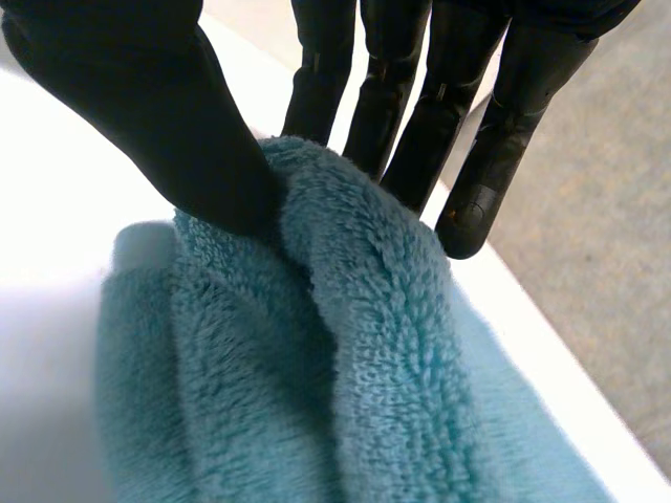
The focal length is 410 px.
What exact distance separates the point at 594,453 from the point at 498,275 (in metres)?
0.272

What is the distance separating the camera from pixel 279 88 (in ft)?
1.744

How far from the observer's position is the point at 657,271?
0.526 metres

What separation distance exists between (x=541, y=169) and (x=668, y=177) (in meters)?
0.170

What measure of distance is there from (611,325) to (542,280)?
0.110 m

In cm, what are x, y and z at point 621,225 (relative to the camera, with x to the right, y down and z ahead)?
(40.2, -3.1, 56.9)

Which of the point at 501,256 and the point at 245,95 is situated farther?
the point at 501,256

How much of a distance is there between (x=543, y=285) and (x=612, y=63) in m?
0.363

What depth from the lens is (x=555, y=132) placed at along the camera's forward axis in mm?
672

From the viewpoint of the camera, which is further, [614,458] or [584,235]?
[584,235]

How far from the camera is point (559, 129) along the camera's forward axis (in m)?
0.669

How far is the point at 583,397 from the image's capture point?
1.568ft

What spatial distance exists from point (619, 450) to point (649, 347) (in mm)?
150

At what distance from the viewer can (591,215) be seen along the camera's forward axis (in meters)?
0.600

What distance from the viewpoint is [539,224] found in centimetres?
65.3

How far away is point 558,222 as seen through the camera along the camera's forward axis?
2.074 feet

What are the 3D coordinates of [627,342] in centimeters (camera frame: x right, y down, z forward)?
(38.3, 12.2, 53.0)

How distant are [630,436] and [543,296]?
20.4cm

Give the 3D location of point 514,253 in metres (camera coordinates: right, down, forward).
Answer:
(0.297, 0.008, 0.671)

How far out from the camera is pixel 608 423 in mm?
471

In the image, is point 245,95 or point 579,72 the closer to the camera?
point 245,95
